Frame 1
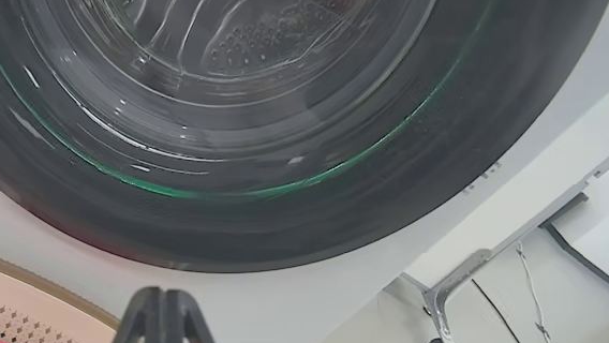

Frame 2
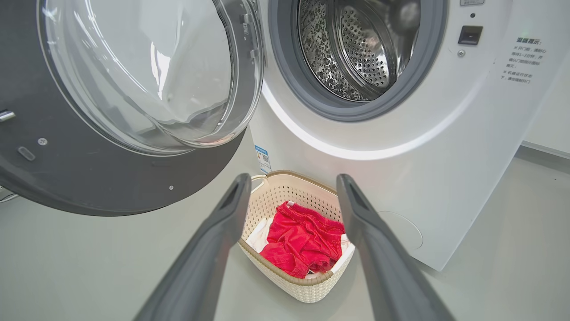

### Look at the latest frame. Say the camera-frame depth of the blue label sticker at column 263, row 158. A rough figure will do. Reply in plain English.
Approximately 75 cm.

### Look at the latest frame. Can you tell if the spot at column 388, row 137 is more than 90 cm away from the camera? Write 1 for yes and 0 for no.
0

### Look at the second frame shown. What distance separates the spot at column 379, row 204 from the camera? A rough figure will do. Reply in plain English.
Close to 47 cm.

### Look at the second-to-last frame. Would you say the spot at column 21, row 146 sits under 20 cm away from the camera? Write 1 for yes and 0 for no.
0

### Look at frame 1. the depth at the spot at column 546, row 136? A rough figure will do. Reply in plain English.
I'd say 37 cm.

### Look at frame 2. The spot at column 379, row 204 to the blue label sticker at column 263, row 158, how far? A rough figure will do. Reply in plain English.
Looks like 40 cm.

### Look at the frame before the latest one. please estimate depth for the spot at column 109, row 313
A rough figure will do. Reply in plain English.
40 cm from the camera.

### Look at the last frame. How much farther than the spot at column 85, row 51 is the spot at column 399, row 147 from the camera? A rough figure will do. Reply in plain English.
17 cm more distance.

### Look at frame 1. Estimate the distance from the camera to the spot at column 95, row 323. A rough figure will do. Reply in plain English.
Looks like 39 cm.

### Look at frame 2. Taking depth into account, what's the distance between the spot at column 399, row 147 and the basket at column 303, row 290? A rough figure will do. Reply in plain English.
30 cm or so.

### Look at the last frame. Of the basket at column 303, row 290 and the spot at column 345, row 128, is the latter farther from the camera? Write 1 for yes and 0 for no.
1

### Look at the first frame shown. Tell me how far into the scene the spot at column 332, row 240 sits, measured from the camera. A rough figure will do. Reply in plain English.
36 cm or so.

